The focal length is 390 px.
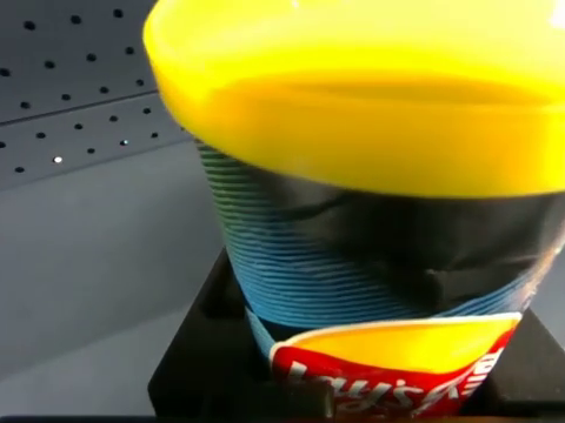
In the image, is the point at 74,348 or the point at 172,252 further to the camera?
the point at 172,252

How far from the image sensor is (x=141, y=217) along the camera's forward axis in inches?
11.23

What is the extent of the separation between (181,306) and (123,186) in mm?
116

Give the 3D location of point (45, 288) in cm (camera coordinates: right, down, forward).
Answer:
(-14.5, 4.8, 24.9)

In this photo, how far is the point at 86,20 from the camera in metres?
0.252

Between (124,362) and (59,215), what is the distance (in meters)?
0.125

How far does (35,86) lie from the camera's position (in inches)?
10.46

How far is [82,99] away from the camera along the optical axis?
283mm

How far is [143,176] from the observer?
310mm

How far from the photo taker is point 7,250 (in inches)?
10.50

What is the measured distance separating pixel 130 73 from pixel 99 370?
0.646 ft

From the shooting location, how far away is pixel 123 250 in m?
0.267

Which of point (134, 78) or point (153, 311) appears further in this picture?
point (134, 78)

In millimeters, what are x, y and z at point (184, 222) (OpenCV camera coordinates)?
(-70, 9, 283)

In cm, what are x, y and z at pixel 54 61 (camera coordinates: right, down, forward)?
(-14.5, -9.6, 26.1)

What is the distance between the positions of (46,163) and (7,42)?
0.087 meters

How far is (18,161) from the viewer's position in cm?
29.1

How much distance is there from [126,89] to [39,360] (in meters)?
0.185

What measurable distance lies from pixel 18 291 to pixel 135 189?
0.099 m

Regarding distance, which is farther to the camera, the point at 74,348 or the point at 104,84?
the point at 104,84

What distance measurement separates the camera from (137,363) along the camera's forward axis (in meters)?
0.219
